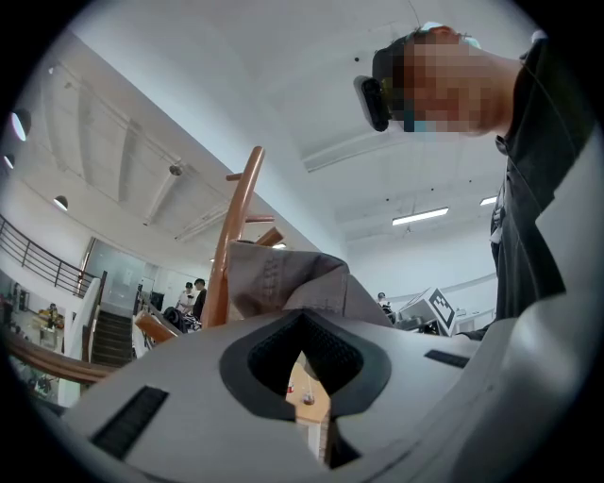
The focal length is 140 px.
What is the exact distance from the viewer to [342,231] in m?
3.707

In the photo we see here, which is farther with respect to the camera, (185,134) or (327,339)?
(185,134)

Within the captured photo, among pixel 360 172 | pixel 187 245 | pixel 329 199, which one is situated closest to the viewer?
pixel 360 172

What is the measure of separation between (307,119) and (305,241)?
165.1 centimetres

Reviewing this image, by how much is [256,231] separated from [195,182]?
6.553ft

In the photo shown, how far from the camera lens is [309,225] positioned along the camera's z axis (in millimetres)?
1849

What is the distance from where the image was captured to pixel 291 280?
0.111m

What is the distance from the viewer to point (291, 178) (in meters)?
1.687

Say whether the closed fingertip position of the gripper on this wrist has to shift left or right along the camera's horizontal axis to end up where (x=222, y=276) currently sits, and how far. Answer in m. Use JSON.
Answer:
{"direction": "left", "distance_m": 0.110}

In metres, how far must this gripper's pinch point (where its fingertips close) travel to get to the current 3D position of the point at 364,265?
4.057

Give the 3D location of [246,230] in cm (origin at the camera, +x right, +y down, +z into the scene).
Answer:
(-160.9, -26.3, 394.3)

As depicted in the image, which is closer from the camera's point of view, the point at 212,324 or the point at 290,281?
the point at 290,281

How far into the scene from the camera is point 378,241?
12.398ft

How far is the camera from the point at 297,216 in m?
1.600

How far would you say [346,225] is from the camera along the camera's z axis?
11.434 ft

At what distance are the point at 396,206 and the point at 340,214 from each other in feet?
4.331

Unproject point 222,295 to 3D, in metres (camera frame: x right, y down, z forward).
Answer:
(-0.100, 0.070, 0.157)

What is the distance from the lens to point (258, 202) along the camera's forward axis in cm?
111.2

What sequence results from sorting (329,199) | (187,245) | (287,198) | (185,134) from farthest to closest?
(187,245), (329,199), (287,198), (185,134)

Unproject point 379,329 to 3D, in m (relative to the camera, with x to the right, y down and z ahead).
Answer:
(0.046, 0.054, 0.071)

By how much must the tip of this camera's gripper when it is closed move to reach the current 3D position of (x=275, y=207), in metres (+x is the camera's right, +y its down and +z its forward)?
(-0.251, -0.341, 1.112)

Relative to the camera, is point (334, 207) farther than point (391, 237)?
No

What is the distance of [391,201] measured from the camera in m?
2.800

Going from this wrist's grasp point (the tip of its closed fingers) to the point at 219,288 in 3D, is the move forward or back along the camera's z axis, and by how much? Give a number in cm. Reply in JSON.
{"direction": "forward", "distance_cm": 5.0}

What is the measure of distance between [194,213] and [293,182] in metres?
3.273

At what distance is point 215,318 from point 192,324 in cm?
272.5

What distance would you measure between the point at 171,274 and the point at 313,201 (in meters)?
5.801
